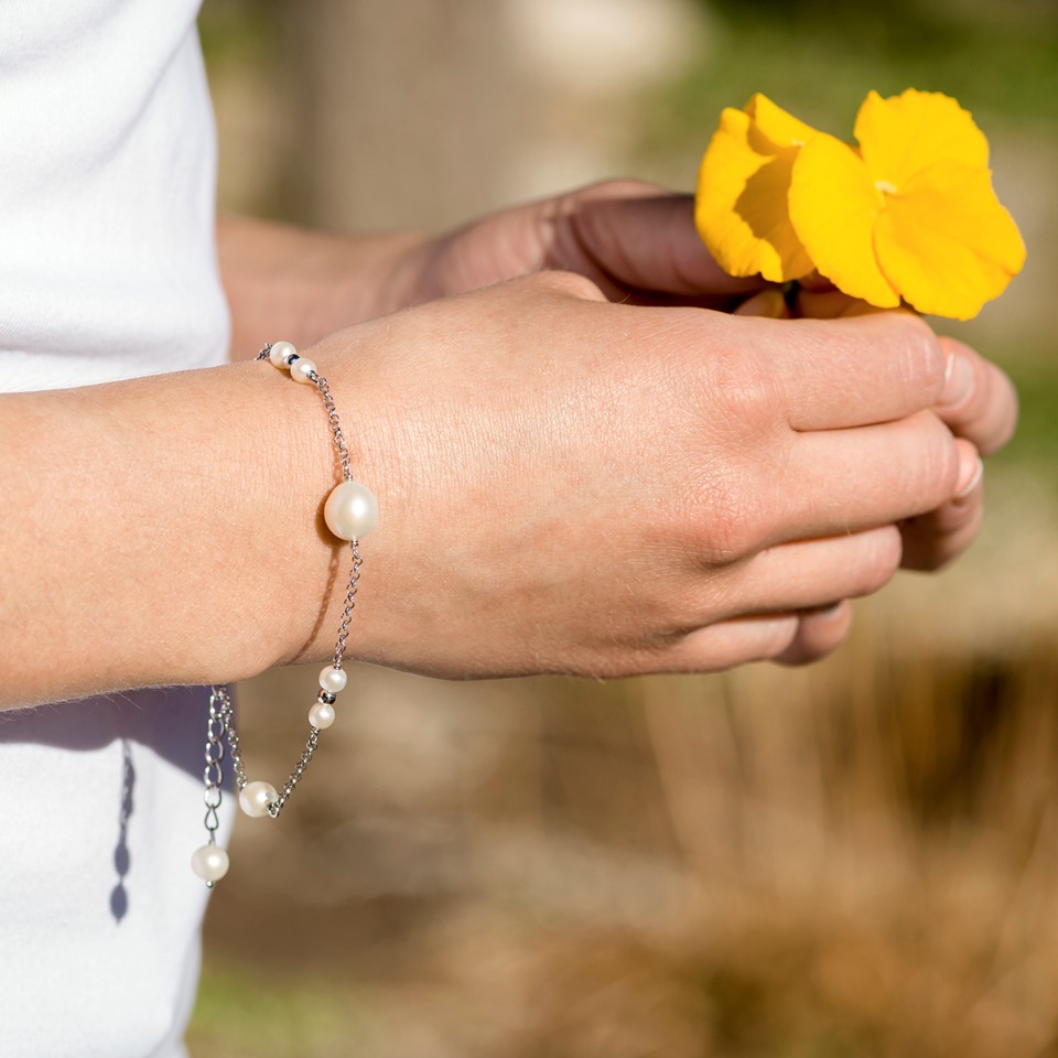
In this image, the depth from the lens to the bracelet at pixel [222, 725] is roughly 34.2 cm.
